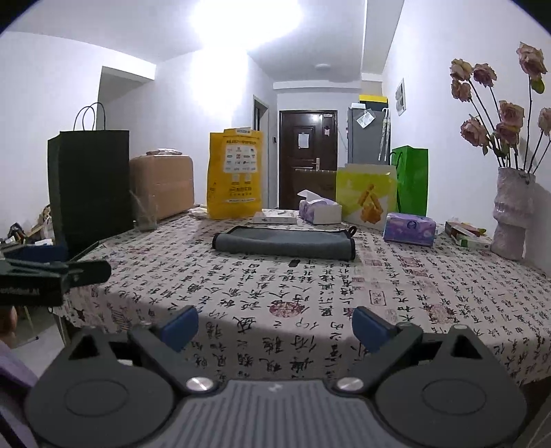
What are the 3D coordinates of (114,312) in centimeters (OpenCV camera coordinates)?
(-25.9, 10.2, 33.7)

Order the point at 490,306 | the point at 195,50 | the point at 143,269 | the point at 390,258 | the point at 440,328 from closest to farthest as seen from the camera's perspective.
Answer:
the point at 440,328, the point at 490,306, the point at 143,269, the point at 390,258, the point at 195,50

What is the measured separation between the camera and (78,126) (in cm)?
203.4

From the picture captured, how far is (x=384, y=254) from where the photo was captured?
51.5 centimetres

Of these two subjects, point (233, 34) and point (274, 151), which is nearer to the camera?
point (233, 34)

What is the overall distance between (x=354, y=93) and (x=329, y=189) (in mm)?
3941

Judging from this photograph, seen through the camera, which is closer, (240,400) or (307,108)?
(240,400)

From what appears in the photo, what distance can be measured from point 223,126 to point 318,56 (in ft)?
6.19

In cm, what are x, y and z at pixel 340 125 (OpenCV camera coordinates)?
(122.5, -238.1, 447.9)

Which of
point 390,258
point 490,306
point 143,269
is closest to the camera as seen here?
point 490,306

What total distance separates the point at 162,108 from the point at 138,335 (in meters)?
3.89

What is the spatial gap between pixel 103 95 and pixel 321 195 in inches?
162.45

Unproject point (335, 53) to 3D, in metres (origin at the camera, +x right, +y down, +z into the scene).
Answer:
(0.853, -2.842, 2.869)

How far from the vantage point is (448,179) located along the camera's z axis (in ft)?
3.72

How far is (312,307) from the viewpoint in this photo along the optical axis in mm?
320

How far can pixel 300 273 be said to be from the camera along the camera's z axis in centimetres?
42.4

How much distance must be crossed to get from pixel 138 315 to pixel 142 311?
0.01 meters

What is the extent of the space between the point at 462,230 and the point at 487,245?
101 millimetres

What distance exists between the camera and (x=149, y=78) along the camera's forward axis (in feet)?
9.30

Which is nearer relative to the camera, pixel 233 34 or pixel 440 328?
pixel 440 328

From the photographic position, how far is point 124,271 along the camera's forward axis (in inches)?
16.31

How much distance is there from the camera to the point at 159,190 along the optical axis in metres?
0.79

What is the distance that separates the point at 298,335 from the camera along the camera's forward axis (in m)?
0.27
